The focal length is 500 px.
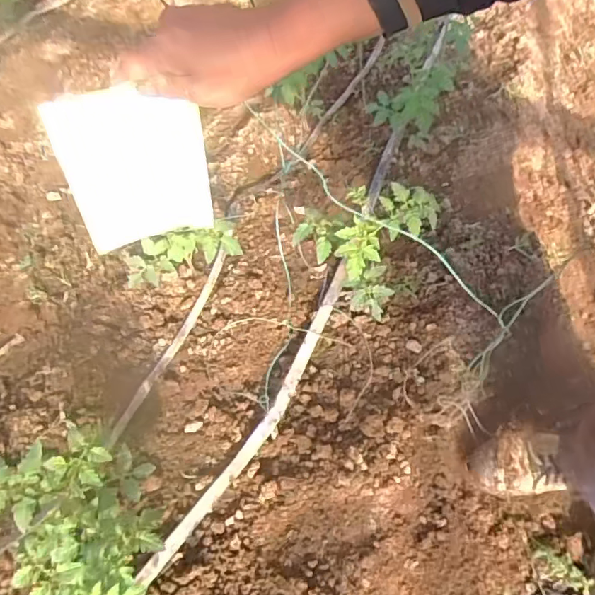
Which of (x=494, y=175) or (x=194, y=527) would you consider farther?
(x=494, y=175)

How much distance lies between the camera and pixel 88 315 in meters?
1.095

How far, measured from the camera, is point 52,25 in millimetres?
2036

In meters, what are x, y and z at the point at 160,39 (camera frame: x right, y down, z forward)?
(-0.090, -0.169, 0.329)

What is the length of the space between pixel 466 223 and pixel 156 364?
736mm

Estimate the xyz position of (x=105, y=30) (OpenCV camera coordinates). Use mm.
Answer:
(-796, -1107, 2082)

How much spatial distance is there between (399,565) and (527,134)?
1108mm

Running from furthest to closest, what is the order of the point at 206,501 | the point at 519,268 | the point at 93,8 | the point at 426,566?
the point at 93,8 → the point at 519,268 → the point at 206,501 → the point at 426,566

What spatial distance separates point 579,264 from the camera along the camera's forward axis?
1187mm

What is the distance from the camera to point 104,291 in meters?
1.132

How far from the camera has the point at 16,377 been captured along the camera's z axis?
3.539 ft

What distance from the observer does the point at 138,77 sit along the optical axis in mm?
353

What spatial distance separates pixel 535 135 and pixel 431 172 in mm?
349

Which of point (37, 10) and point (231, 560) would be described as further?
point (37, 10)

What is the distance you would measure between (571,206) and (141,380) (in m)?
1.137

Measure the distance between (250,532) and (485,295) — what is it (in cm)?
64.9

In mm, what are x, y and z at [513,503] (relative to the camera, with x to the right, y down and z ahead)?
(365, 349, 838)

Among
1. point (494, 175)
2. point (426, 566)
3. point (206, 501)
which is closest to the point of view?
point (426, 566)

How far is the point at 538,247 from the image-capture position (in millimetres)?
1168

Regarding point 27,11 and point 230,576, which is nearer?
point 230,576

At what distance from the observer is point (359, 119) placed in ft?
4.657

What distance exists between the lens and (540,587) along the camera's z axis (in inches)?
31.01

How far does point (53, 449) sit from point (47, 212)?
0.818 meters
